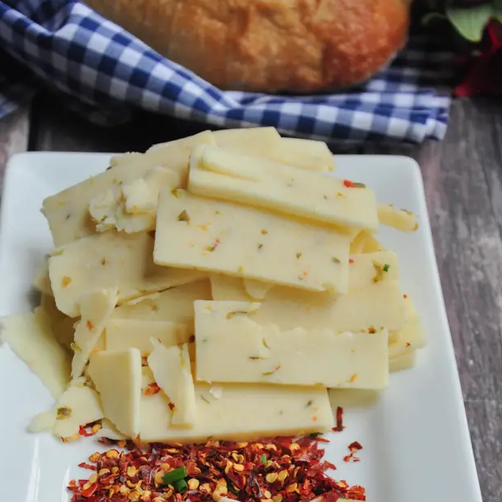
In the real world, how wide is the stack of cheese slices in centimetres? 12.6
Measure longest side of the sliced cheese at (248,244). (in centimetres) 6.1
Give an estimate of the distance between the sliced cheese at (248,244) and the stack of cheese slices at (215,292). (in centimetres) 1.9
